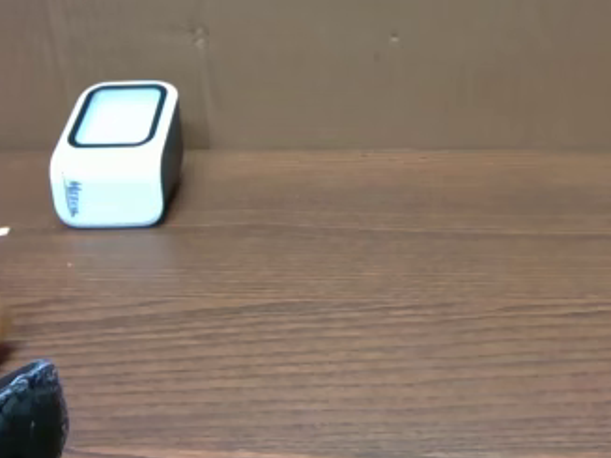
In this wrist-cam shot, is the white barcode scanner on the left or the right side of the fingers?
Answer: left
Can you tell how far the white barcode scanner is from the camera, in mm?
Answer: 492
